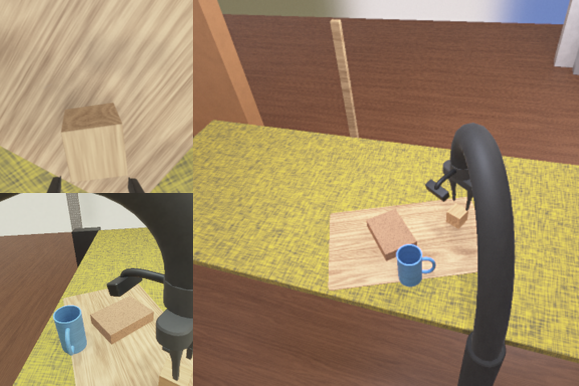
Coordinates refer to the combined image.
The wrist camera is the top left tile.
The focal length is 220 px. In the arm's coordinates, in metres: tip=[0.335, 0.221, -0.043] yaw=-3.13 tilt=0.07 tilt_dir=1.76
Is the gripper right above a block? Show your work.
Block: pixel (94, 143)
Going straight down, the gripper lands at: (92, 164)
Gap right in the image ≈ 0.000 m
Gap up in the image ≈ 0.020 m
Image right, in the arm's axes = (cos(yaw), sin(yaw)) = (cos(-3.13), sin(-3.13)) = (-1.000, -0.012)
Image up, in the arm's axes = (-sin(yaw), cos(yaw)) = (0.012, -1.000)
Move = gap right × image right + gap up × image up = 0.000 × (-1.000, -0.012) + 0.020 × (0.012, -1.000) = (0.000, -0.020) m
Goal = tip + move = (0.335, 0.221) + (0.000, -0.020) = (0.335, 0.201) m
Distance to move = √(0.000² + (-0.020)²) = 0.02000 m
Lined up (within 0.02 m)? 0.02000 ≥ 0.02, so no
